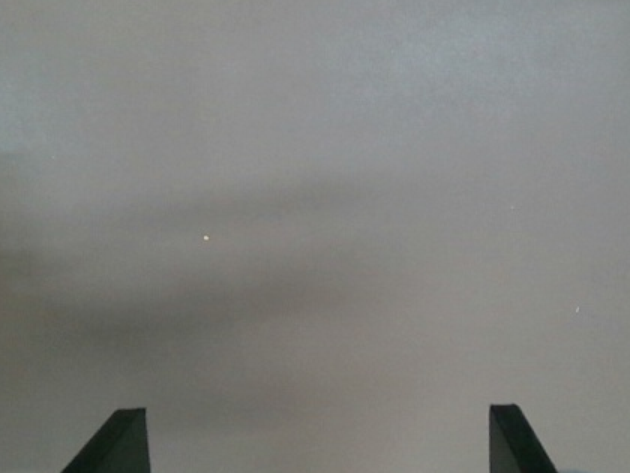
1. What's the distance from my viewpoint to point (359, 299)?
The depth is 60.3 centimeters.
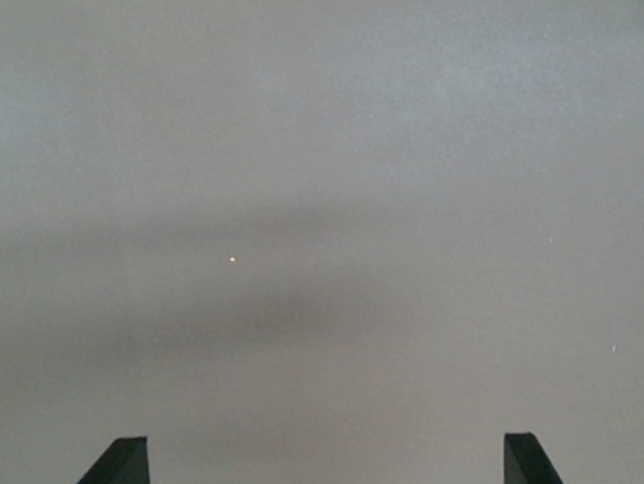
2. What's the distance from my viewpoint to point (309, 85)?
The depth is 56.3 centimeters.
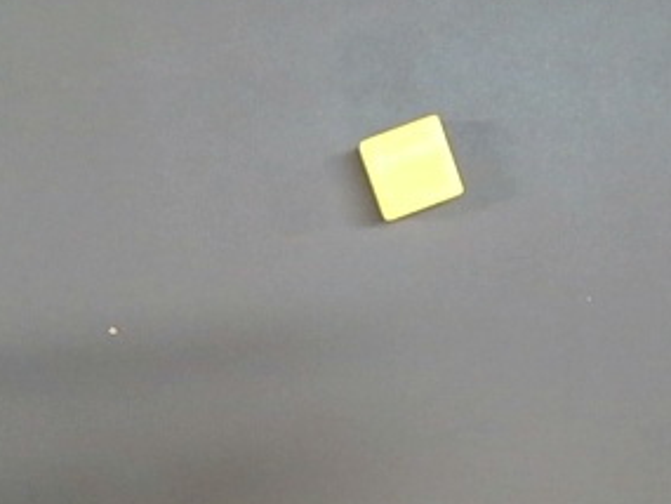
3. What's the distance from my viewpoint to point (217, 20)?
The depth is 58.0 centimeters.
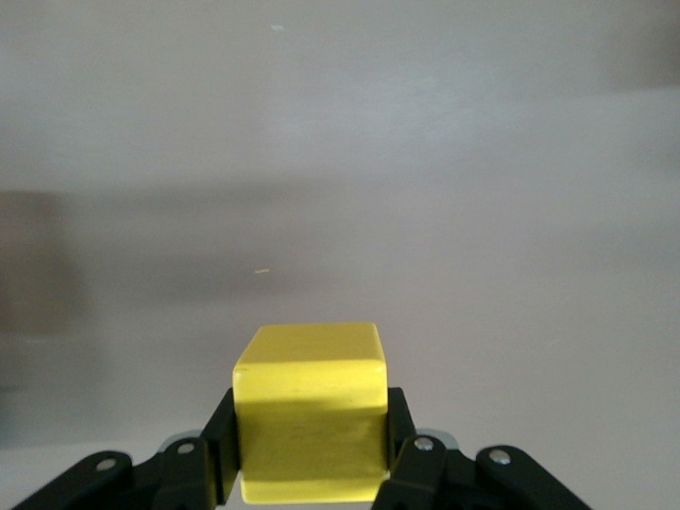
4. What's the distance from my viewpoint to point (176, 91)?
The depth is 44.5 centimeters.
